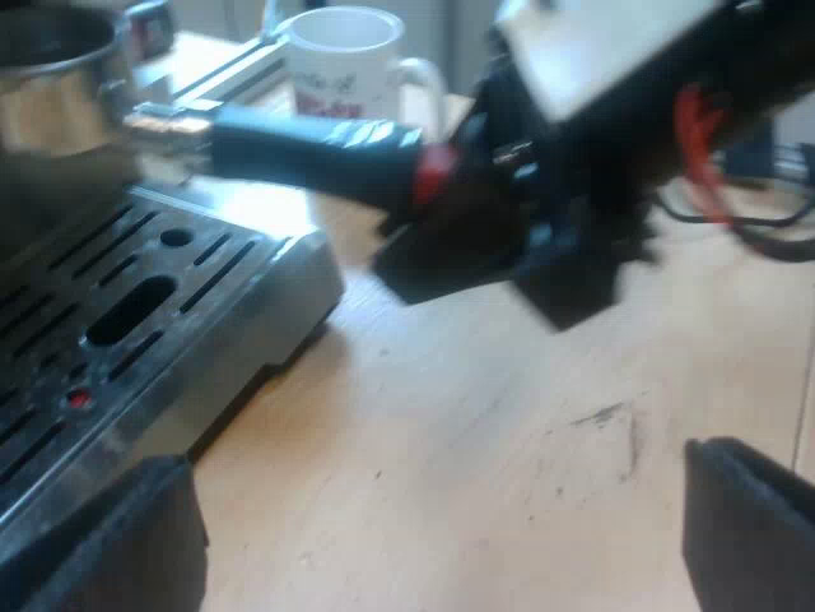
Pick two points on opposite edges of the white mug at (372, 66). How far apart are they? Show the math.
Real size ≈ 11.0 cm
Edge pixels: (284, 52), (443, 78)
Apparent size = √((443 - 284)² + (78 - 52)²) = 161 px
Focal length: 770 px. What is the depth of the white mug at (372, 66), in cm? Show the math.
Distance = focal length × real size / apparent size = 770 × 11.0 / 161 = 52.6 cm
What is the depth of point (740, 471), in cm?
10.2
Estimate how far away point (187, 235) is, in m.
0.413
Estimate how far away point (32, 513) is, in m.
0.282
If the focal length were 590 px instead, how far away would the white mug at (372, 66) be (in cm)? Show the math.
Distance = focal length × real size / apparent size = 590 × 11.0 / 161 = 40.3 cm
